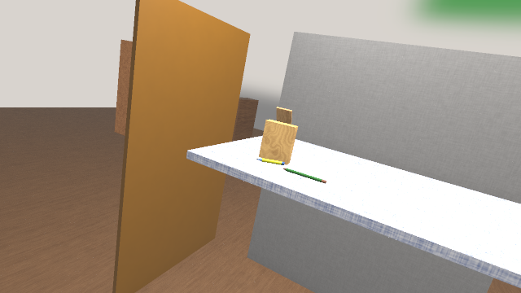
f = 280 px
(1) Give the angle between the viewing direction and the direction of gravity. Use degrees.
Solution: 76°
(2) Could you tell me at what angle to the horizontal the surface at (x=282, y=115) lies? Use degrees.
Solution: 53°
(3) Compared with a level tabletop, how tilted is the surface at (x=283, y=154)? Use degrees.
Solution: 90°
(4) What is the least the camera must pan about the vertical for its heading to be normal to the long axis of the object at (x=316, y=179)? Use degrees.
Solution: 25°
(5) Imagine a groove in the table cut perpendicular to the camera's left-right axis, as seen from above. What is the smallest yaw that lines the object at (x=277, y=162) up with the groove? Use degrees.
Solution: 85°
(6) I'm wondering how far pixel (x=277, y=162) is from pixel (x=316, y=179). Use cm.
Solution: 15.4cm
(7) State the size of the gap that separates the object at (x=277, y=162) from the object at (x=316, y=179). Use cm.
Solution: 4.4cm
